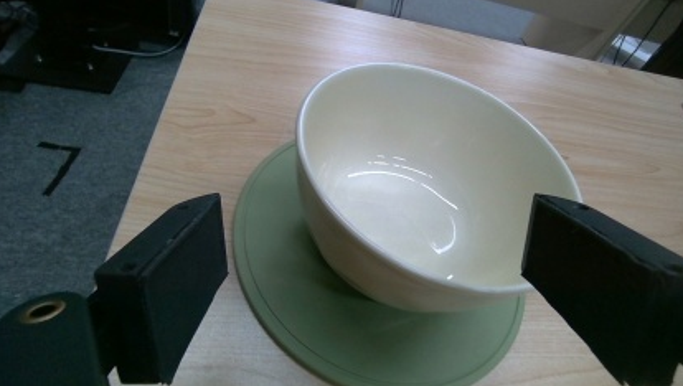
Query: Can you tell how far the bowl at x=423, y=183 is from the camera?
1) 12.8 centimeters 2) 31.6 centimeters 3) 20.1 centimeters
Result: 3
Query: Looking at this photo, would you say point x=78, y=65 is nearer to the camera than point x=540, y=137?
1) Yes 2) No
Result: 2
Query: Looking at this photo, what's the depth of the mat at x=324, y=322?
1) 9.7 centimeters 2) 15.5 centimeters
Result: 2
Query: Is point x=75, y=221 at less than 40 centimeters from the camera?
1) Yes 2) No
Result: 2
